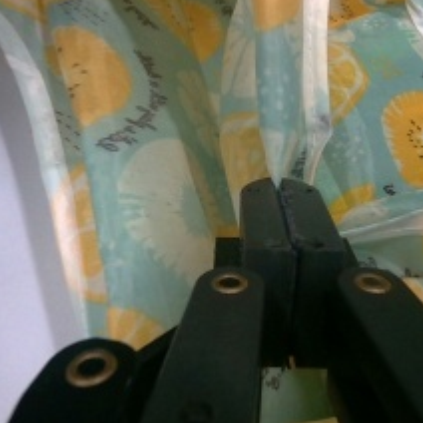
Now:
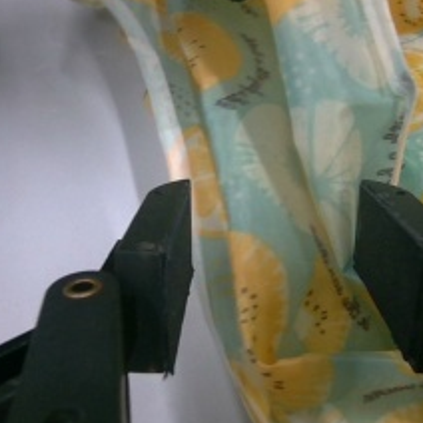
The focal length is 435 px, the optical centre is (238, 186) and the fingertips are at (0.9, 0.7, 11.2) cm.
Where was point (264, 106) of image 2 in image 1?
[157, 143]
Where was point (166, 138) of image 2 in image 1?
[50, 179]
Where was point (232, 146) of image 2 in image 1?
[114, 198]
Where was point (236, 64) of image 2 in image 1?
[124, 93]
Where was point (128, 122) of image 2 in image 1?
[17, 160]
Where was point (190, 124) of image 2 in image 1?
[79, 161]
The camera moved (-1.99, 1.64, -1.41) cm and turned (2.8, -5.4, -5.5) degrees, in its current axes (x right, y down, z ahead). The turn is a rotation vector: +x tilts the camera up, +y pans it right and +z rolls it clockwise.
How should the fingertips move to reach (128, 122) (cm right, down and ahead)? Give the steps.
Same point in image 1: (17, 160)
Lens distortion: small
Without the rotation = (17, 160) rotated by (-2.8, 5.4, 5.5) degrees = (69, 164)
Disparity in x = 69 - 128 = -59 px
Pixels from centre = 69 - 238 = -169 px
Depth = (focal length × move right - pixels from centre × move ahead) / disparity = (435 × (-1.99) - (-169) × (-1.41)) / (-59) = (-865.65 - 238.29) / (-59) = -1103.94 / (-59) = 18.7 cm
Right of the camera = (x - centre x) × depth / focal length = (128 - 238) × 18.7 / 435 = -4.7 cm
Down from the camera = (y - centre y) × depth / focal length = (122 - 186) × 18.7 / 435 = -2.8 cm
From the fingertips = (right, down, depth) - fingertips = (-4.7, -2.8, 18.7) - (0.9, 0.7, 11.2) = (-5.6, -3.5, 7.5) cm
Between the fingers? no
